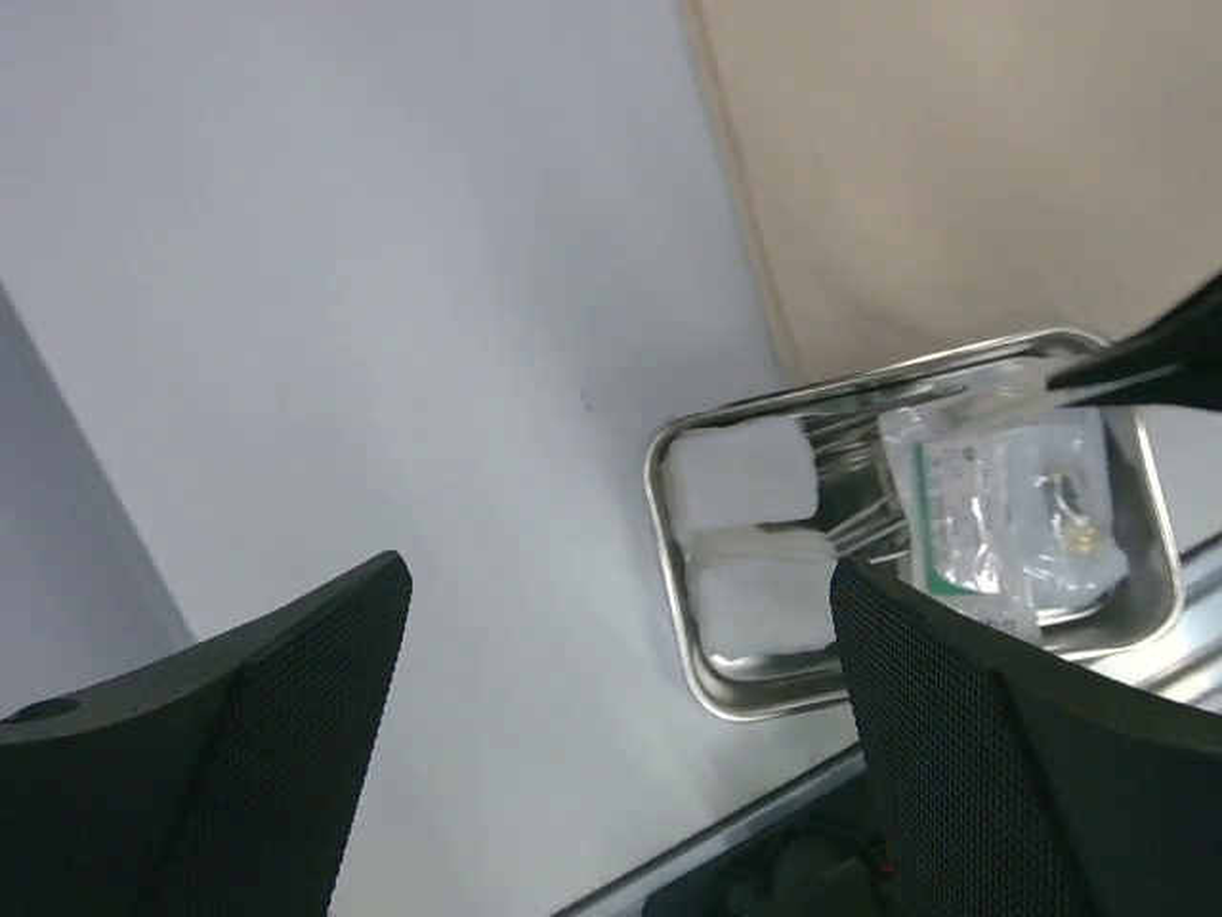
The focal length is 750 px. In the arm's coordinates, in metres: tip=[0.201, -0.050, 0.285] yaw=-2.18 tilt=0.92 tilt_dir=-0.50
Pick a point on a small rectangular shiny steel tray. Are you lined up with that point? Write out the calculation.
Small rectangular shiny steel tray: at (749, 688)
Where the gripper would land if lowered straight down: (686, 528)
Offset right in the image ~ 0.031 m
Offset up in the image ~ -0.085 m
Image right, in the arm's axes = (cos(yaw), sin(yaw)) = (cos(-2.18), sin(-2.18)) = (-0.572, -0.820)
Image up, in the arm's axes = (-sin(yaw), cos(yaw)) = (0.820, -0.572)
Move = offset right * image right + offset up * image up = 0.031 * (-0.572, -0.820) + (-0.085) * (0.820, -0.572) = (-0.087, 0.023) m
New position = tip + move = (0.201, -0.050) + (-0.087, 0.023) = (0.114, -0.027) m
Length of the move = sqrt((-0.087)**2 + 0.023**2) = 0.090 m
Lined up (within 0.02 m)? 0.090 >= 0.02, so no
